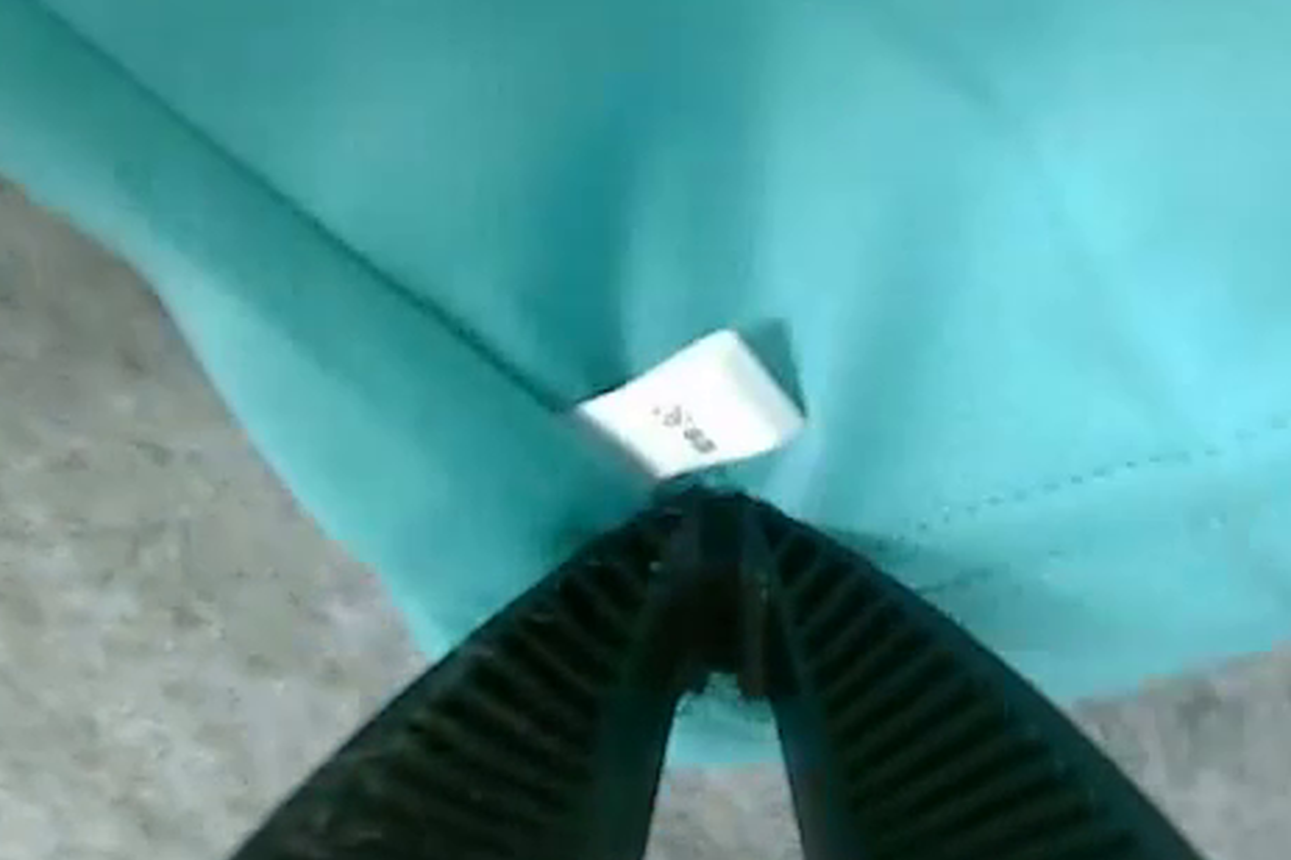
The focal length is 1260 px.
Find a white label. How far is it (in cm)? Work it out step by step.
Location: (694, 404)
Opposite edges: (661, 363), (716, 463)
Size in the image = sqrt((716 - 661)**2 + (463 - 363)**2) = 114 px
True size ~ 1.2 cm
Depth = focal length * true size / size in the image = 1260 * 1.2 / 114 = 13.3 cm
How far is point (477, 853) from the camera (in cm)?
8.5
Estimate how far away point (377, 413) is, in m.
0.12
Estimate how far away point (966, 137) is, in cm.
11.4
